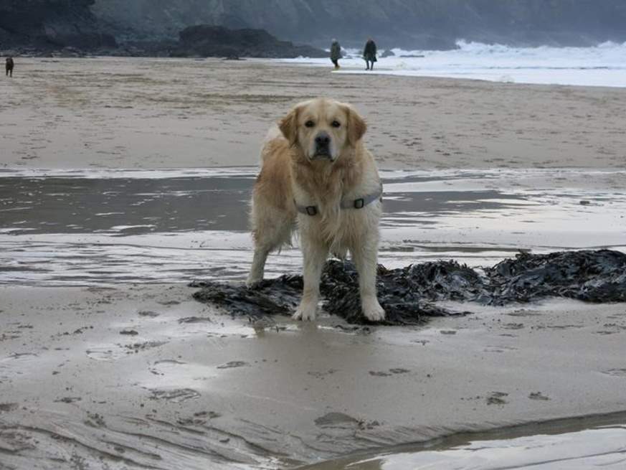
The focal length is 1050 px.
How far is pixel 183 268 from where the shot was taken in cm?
670

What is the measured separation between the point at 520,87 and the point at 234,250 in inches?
756

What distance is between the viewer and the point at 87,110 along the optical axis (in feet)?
54.7

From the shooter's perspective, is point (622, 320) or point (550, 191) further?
point (550, 191)

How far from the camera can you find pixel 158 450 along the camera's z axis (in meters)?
3.48

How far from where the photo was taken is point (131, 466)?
336 cm

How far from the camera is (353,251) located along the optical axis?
545cm

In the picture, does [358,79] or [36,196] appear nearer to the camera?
[36,196]

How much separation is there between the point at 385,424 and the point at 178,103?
1528 centimetres

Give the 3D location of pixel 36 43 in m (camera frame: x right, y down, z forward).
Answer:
(-15.99, -11.09, 60.94)

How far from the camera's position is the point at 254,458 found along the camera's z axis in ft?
11.3

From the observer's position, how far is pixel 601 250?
21.4 ft

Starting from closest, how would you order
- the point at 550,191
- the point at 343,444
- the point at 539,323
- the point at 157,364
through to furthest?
the point at 343,444 < the point at 157,364 < the point at 539,323 < the point at 550,191

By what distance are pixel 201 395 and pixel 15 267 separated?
293 cm

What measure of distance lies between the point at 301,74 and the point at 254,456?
29774mm

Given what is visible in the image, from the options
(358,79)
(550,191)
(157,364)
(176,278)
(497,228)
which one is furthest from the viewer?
(358,79)

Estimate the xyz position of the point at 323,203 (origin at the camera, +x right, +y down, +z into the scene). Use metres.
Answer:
(0.05, -0.16, 5.34)

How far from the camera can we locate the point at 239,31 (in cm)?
6901

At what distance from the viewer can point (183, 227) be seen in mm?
8100

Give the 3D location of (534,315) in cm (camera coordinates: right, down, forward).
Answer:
(114, 41, 538)

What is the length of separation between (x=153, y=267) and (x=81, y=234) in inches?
50.1

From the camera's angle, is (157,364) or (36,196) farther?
(36,196)

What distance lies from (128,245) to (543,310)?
124 inches
